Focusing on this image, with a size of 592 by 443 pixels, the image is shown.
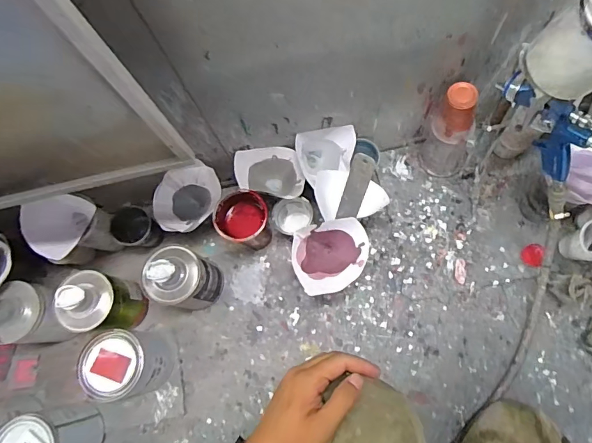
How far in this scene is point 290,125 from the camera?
2.246 feet

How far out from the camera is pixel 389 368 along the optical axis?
757mm

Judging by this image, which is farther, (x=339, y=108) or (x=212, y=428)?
(x=212, y=428)

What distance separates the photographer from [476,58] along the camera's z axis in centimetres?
61.0

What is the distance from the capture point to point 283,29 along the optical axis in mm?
476

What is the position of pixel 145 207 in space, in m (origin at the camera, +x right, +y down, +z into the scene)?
(-0.293, -0.028, 0.834)

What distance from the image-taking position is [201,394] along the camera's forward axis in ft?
2.55

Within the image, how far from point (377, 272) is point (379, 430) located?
432mm

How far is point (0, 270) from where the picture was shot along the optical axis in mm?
713

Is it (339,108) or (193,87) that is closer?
(193,87)

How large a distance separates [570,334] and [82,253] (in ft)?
3.01

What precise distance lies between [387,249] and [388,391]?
408mm

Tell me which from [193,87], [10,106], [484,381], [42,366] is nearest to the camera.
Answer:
[10,106]

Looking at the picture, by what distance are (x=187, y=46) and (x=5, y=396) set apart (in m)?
0.70

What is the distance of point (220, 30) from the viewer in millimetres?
464

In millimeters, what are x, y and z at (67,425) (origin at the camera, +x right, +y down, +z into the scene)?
(-354, 316, 685)

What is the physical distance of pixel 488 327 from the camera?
0.76m

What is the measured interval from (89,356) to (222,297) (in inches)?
9.20

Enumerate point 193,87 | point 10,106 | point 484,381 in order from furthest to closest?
point 484,381 → point 193,87 → point 10,106

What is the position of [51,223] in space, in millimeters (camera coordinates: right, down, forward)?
(-406, 2, 721)

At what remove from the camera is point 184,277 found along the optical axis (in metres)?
0.69

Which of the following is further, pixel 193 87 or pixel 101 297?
pixel 101 297

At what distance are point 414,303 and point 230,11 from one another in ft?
1.93
